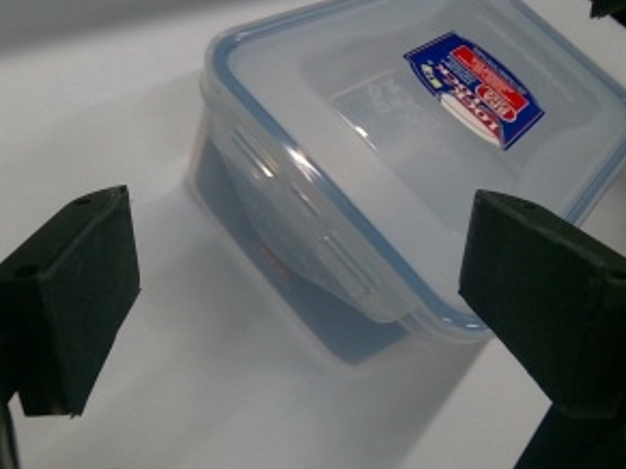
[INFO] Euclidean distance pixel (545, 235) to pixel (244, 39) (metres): 0.109
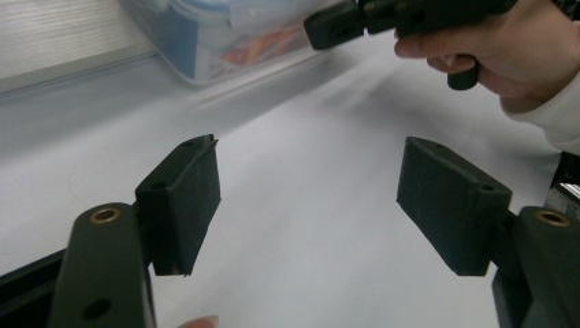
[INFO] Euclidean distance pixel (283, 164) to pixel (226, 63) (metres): 0.085
